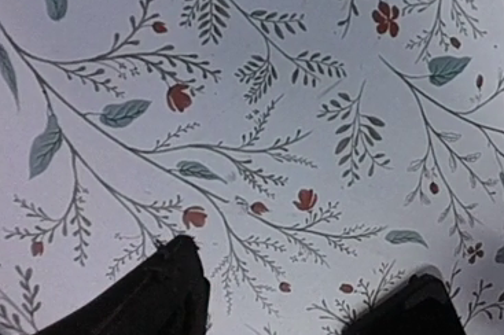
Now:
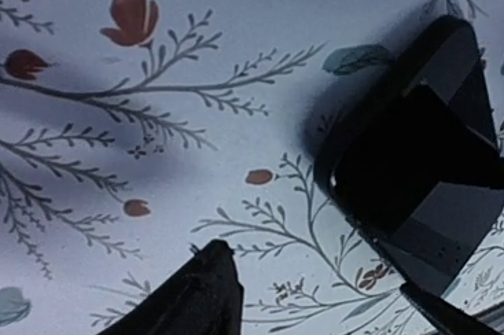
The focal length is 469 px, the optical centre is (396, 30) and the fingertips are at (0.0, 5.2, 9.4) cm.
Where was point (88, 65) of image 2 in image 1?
[284, 213]
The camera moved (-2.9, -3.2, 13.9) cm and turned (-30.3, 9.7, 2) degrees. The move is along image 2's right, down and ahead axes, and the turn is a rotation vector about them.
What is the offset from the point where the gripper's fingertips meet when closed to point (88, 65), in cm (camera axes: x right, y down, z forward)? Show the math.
Same point in image 1: (284, 213)
Lens distortion: too large to triangulate
Depth ≈ 8.2 cm
Right of the camera ≈ -6.3 cm
Down from the camera ≈ 0.7 cm
Offset = (right, down, depth) - fingertips = (-6.3, 0.7, 8.2) - (0.0, 5.2, 9.4) = (-6.3, -4.5, -1.2) cm
If I closed now, would that point be between the fingertips? no
